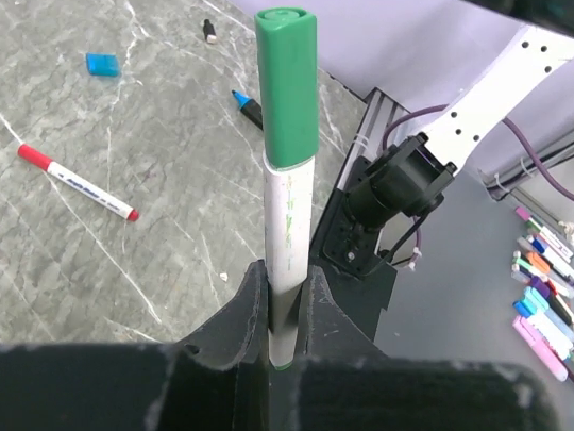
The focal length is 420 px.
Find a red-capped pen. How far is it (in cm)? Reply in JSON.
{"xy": [76, 182], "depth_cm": 40.1}
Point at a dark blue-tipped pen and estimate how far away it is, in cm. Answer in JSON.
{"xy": [248, 109], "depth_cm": 55.8}
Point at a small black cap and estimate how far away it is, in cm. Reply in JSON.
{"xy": [208, 31], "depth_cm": 60.1}
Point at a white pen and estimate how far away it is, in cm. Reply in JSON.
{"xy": [286, 228], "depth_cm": 10.5}
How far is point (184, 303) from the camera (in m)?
0.408
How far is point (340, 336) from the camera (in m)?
0.084
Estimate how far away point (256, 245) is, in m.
0.480
